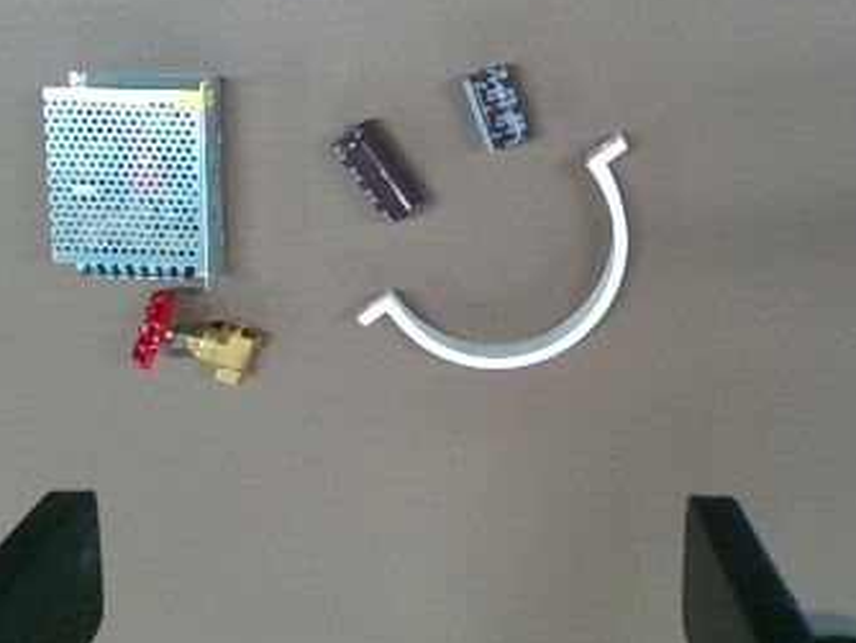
**Could you estimate how far the small dark chip near column 493, row 98 is from the fingertips of the gripper? Use inches. Leave out the unit.**
17.4

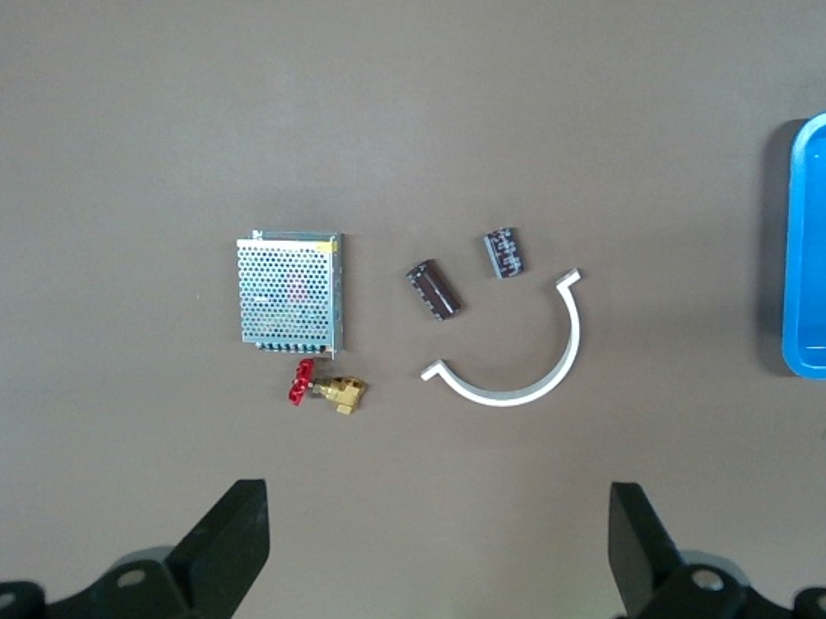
**Could you estimate how far the dark brown cylindrical capacitor near column 425, row 277 is from the fingertips of the gripper? Use inches. Leave out the unit.**
17.6

